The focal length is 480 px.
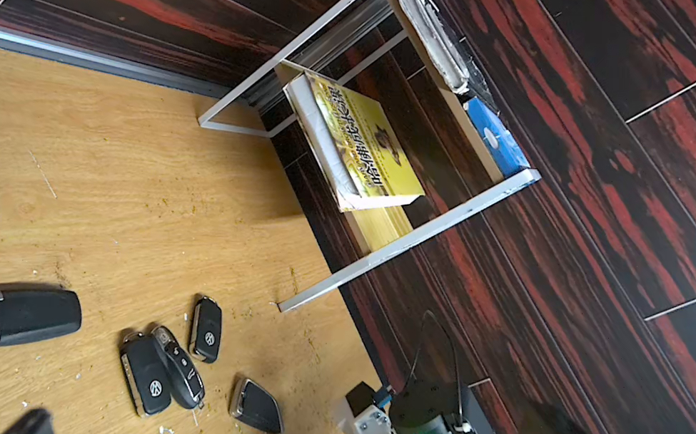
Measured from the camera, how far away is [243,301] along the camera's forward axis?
0.623m

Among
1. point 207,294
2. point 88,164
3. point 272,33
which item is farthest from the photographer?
point 272,33

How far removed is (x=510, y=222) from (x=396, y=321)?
0.238m

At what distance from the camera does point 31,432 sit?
0.290 ft

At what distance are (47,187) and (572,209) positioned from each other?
0.681 metres

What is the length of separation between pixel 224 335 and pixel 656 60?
66.0 cm

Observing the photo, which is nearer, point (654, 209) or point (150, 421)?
point (150, 421)

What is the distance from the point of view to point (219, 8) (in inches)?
25.17

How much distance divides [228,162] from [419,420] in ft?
1.490

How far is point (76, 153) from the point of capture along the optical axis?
18.89 inches

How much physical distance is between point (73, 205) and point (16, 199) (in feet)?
0.183

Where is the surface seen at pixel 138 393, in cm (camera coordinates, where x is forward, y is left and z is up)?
(42.0, 18.6, -14.5)

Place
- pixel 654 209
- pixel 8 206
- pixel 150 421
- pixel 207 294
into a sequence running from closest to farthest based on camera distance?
pixel 8 206, pixel 150 421, pixel 207 294, pixel 654 209

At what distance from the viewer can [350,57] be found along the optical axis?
2.833 ft

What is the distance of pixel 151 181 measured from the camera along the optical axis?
22.19 inches

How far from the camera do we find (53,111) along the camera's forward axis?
0.476m

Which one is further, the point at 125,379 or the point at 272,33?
the point at 272,33

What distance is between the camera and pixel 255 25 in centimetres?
72.5

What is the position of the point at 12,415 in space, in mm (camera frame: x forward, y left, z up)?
(337, 246, -136)

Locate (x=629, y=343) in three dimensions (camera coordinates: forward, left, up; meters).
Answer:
(0.724, -0.366, -0.152)

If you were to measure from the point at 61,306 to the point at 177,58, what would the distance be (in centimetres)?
44.3

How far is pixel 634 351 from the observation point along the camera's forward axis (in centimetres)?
72.3

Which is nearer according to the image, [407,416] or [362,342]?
[407,416]
